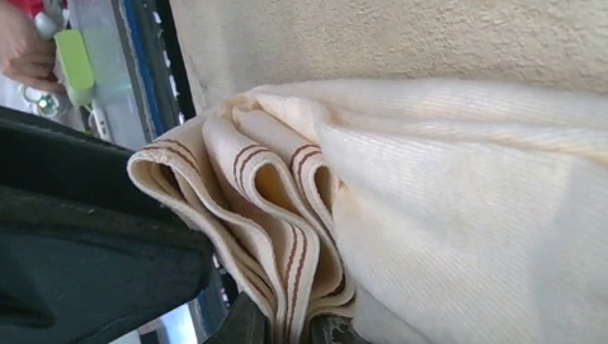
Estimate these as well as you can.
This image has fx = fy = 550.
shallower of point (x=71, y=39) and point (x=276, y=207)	point (x=276, y=207)
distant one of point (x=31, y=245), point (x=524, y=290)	point (x=31, y=245)
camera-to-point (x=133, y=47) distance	31.9 cm
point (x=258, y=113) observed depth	13.0 cm
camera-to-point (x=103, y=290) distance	11.7 cm
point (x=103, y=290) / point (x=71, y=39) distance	60.8 cm
